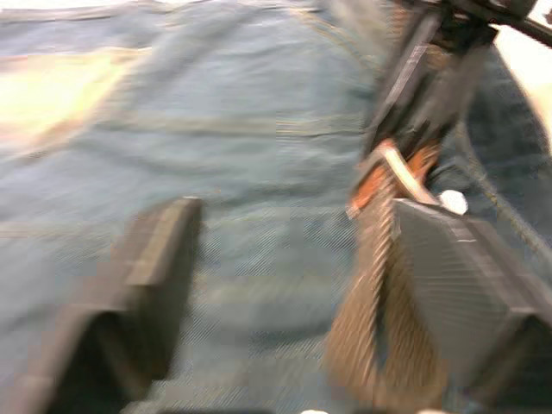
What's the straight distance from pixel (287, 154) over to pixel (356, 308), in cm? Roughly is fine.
roughly 14 cm

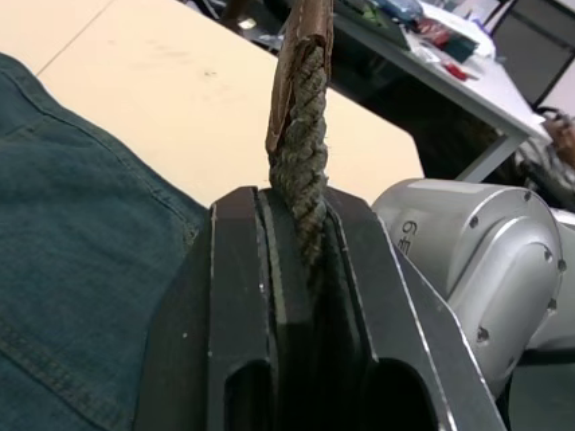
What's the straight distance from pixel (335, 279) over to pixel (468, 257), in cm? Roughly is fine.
roughly 12 cm

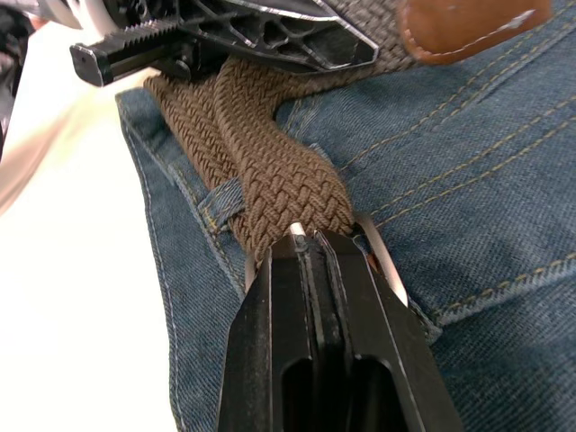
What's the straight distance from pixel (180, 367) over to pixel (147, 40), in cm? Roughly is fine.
roughly 11 cm

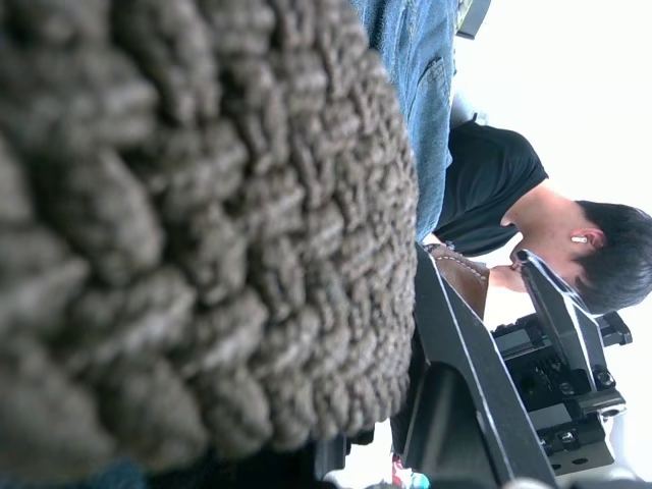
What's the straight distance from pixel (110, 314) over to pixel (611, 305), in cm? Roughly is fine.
roughly 90 cm

